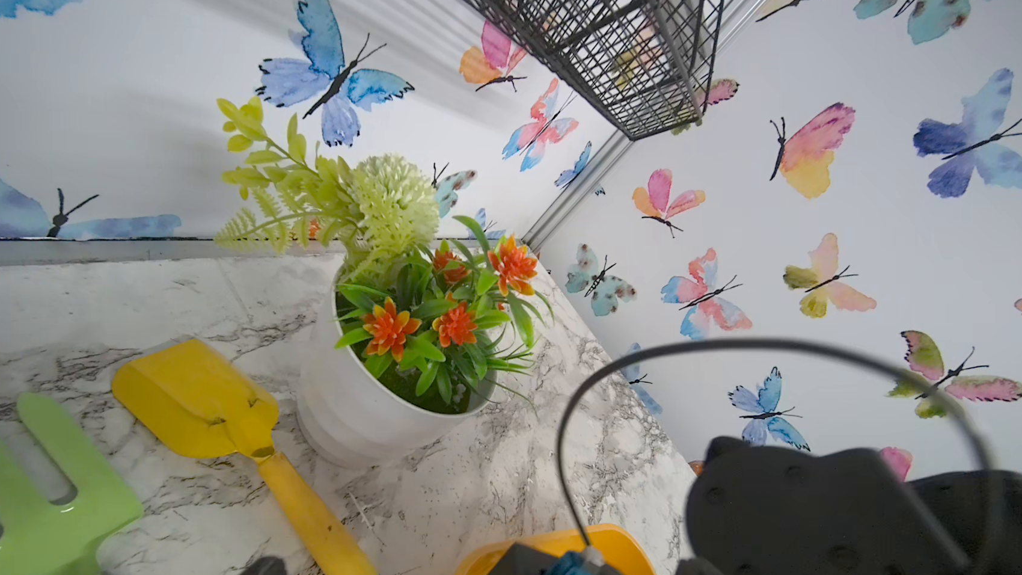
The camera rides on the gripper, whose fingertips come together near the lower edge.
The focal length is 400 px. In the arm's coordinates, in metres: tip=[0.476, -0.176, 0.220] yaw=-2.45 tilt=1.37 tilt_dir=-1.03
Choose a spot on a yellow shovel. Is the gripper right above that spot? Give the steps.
Yellow shovel: pixel (181, 388)
Where the gripper would land: below the image
Offset right in the image ≈ -0.098 m
Offset up in the image ≈ 0.133 m
Image right, in the arm's axes = (cos(yaw), sin(yaw)) = (cos(-2.45), sin(-2.45)) = (-0.770, -0.638)
Image up, in the arm's axes = (-sin(yaw), cos(yaw)) = (0.638, -0.770)
Move = offset right × image right + offset up × image up = -0.098 × (-0.770, -0.638) + 0.133 × (0.638, -0.770) = (0.160, -0.040) m
New position = tip + move = (0.476, -0.176) + (0.160, -0.040) = (0.636, -0.216) m
Distance to move = √(0.160² + (-0.040)²) = 0.165 m
Lined up (within 0.02 m)? 0.165 ≥ 0.02, so no
